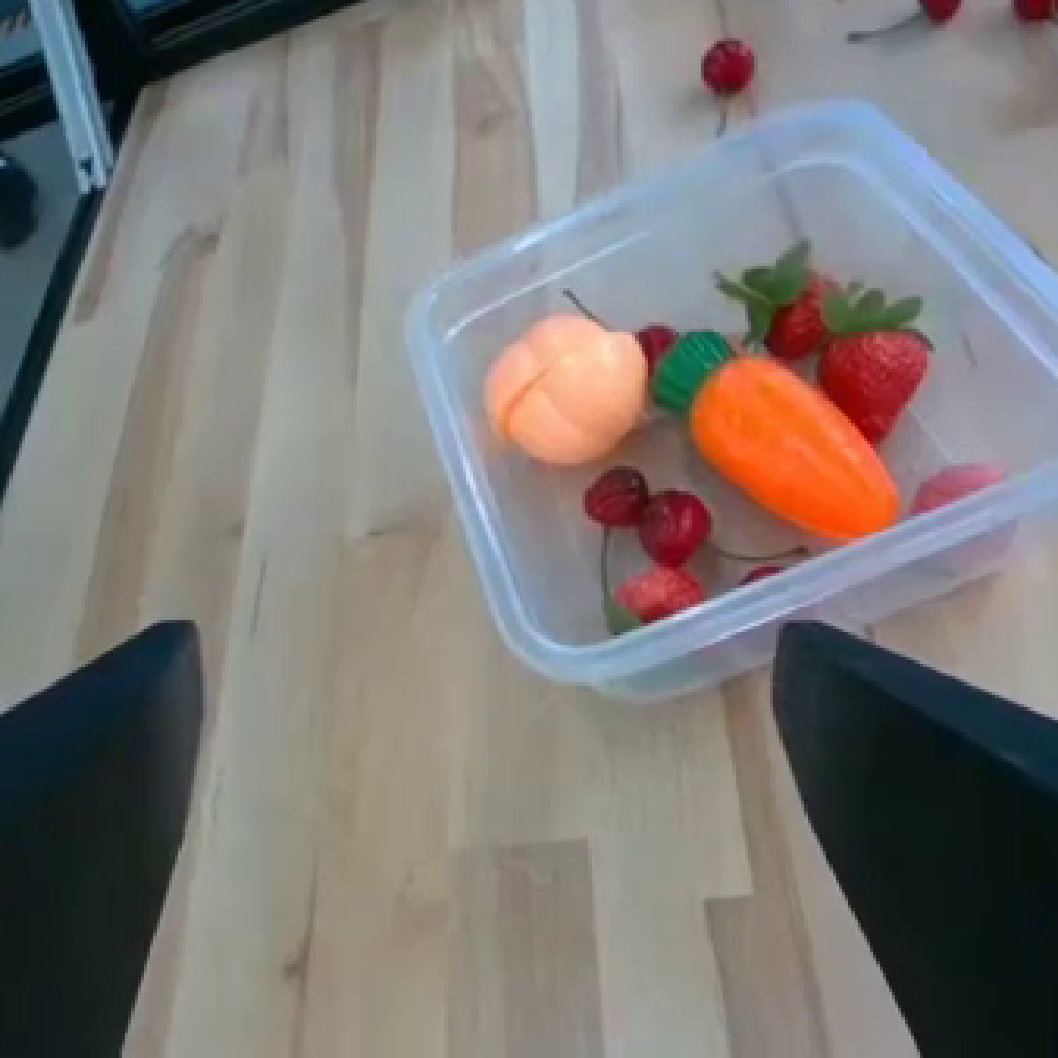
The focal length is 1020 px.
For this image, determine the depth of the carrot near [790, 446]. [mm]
300 mm
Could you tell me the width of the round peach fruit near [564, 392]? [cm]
5 cm
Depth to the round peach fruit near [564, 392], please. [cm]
34 cm
